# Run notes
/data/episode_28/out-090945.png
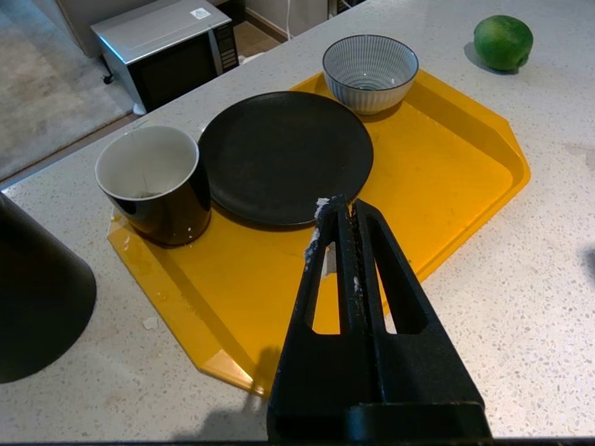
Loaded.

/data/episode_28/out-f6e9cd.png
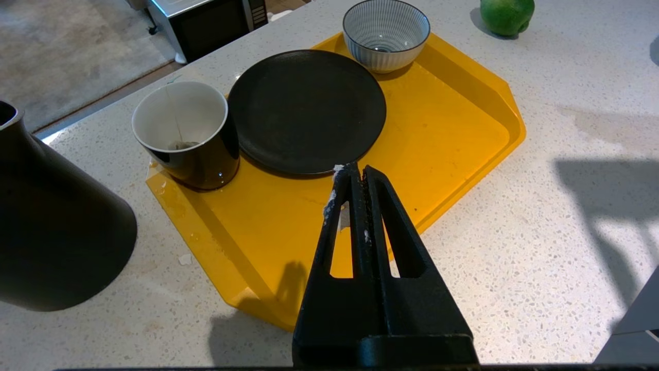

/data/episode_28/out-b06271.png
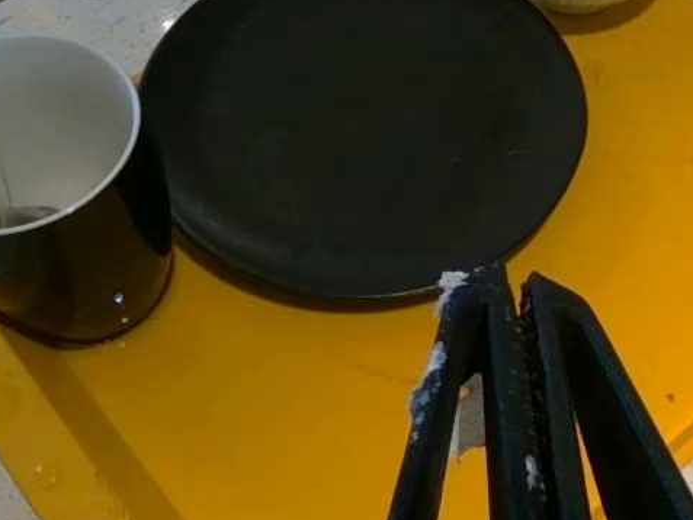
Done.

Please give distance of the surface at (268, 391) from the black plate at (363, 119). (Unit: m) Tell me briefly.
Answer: Approximately 0.14 metres.
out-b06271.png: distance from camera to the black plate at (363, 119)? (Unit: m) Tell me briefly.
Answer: Depth: 0.44 metres.
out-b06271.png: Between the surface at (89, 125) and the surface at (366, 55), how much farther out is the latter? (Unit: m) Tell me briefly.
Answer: 0.09 metres.
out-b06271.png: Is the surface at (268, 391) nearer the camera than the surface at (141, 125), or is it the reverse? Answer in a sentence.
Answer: The surface at (141, 125) sits closer.
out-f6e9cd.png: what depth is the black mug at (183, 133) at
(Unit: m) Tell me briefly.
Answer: 0.38 metres, roughly.
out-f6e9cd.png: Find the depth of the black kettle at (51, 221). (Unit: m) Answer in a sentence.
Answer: Its depth is about 0.26 metres.
